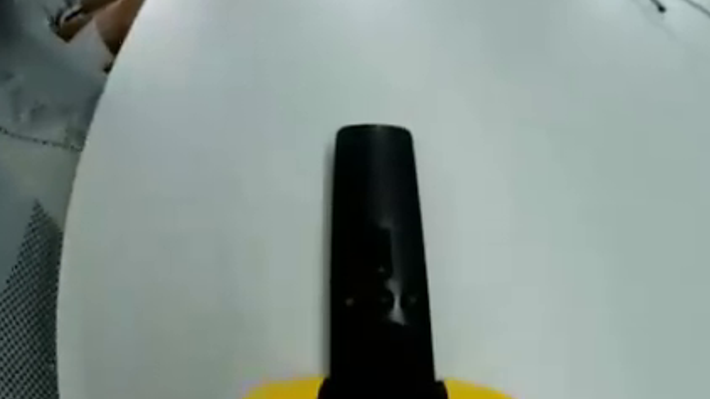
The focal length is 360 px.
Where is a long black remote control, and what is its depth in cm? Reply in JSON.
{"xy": [382, 379], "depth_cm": 10.4}
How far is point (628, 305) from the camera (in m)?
0.135
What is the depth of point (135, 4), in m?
0.490
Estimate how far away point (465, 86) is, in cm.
19.9
